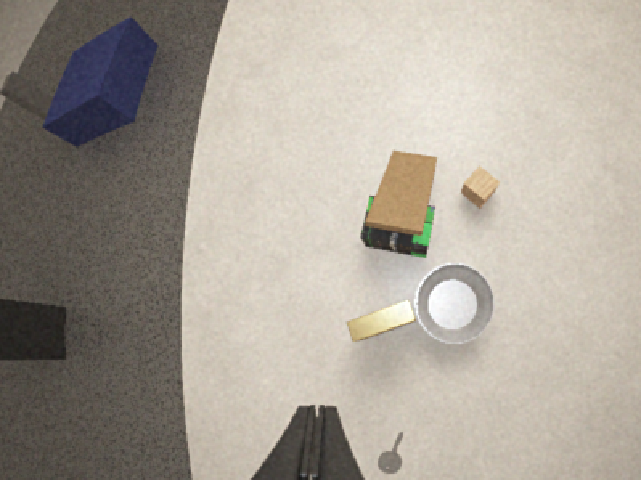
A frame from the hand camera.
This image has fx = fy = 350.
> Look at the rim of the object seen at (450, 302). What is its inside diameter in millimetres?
80 mm
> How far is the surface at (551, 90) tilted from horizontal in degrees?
0 deg
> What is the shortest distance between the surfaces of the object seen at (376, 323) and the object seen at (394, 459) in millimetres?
114 mm
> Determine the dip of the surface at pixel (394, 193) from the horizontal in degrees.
30 deg
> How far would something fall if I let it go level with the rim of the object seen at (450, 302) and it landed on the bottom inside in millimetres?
24 mm
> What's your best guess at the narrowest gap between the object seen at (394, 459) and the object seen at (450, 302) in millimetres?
115 mm
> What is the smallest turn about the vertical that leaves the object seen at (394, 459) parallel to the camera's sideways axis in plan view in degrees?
61 deg
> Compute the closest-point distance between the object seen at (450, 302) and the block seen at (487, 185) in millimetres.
76 mm
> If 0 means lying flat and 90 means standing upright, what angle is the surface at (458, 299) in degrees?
0 deg
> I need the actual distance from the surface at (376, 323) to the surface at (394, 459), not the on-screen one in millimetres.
174 mm
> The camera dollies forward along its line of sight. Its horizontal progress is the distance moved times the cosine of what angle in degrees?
69 deg
